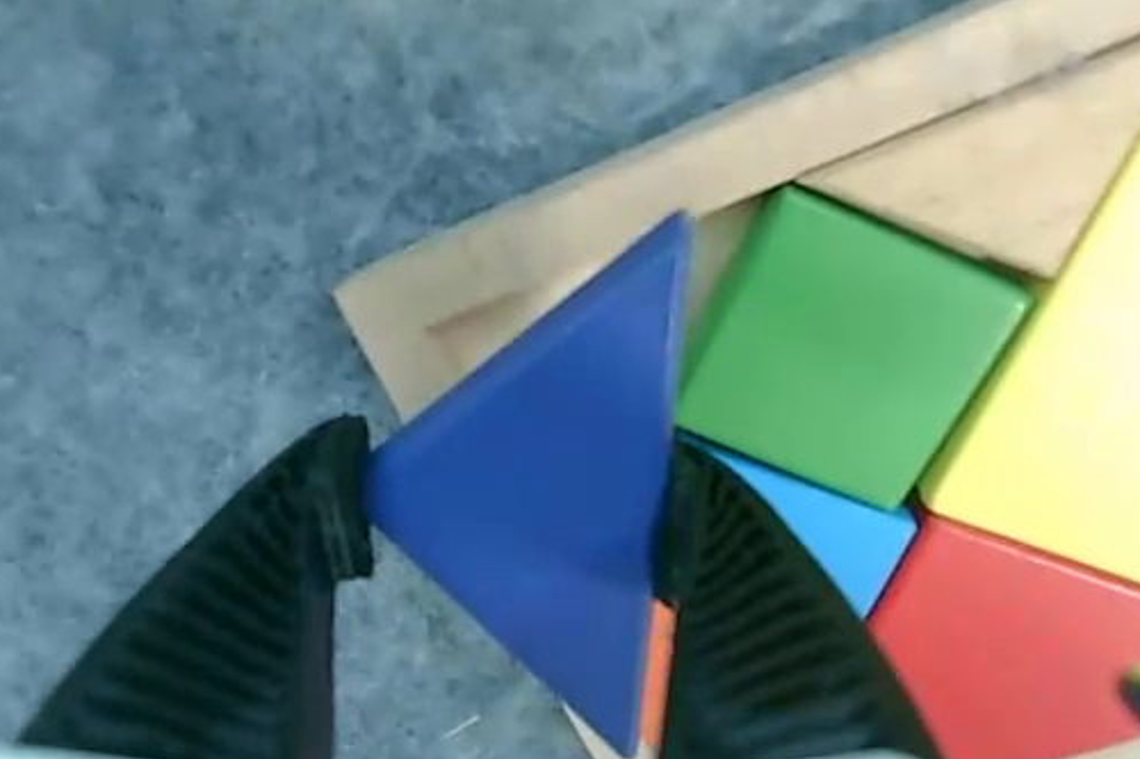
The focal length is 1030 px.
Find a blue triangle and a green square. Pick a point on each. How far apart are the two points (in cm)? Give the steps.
Blue triangle: pixel (548, 463), depth ≈ 11.1 cm
Green square: pixel (844, 343), depth ≈ 13.3 cm
Offset in the image plane ≈ 4.0 cm
Depth offset = 13.3 - 11.1 = 2.2 cm
Distance = √(offset in the image plane² + depth offset²) = √(4.0² + 2.2²) = 4.6 cm
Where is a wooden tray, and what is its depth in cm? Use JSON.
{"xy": [514, 274], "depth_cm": 13.6}
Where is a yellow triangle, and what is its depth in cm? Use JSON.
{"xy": [1129, 386], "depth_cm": 13.3}
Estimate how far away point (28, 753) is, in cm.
7.5
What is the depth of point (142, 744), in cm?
7.8
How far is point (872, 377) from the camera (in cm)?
13.5
